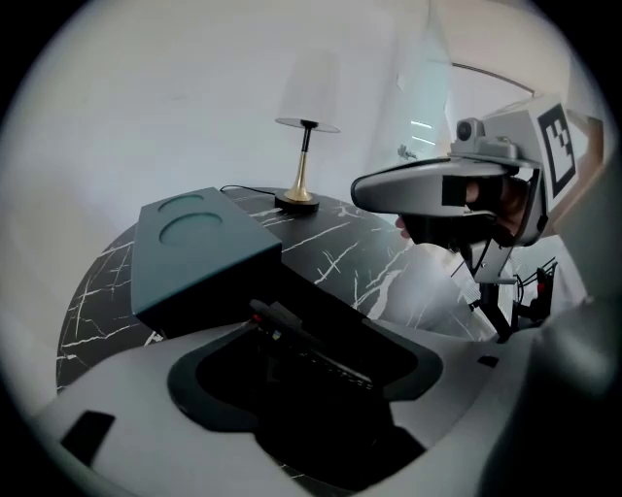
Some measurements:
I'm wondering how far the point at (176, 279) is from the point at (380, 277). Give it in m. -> They're about 0.271 m apart.
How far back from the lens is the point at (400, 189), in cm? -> Around 8.3 cm.
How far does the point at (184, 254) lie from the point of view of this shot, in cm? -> It's about 11.5 cm away.
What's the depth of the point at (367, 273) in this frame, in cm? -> About 23.8 cm from the camera.
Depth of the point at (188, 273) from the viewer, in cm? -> It's about 10.1 cm away.
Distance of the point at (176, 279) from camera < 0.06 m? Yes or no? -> no
